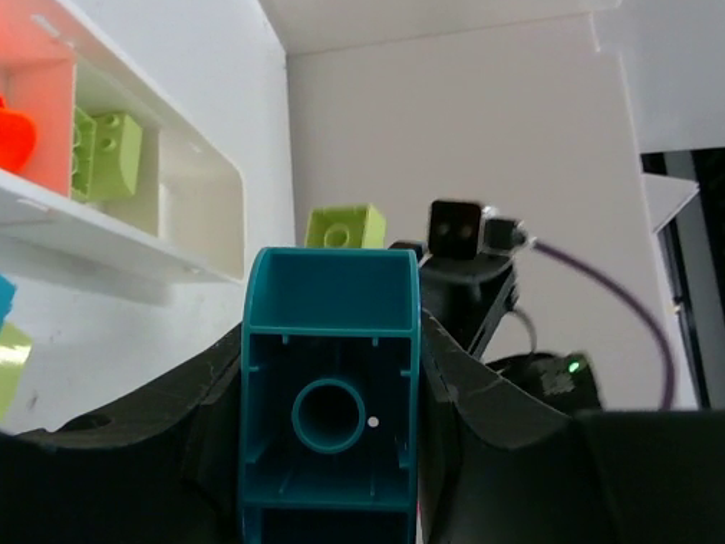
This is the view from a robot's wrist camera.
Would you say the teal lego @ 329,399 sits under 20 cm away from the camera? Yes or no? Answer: yes
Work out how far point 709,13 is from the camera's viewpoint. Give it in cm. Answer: 92 cm
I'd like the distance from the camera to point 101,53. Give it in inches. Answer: 11 in
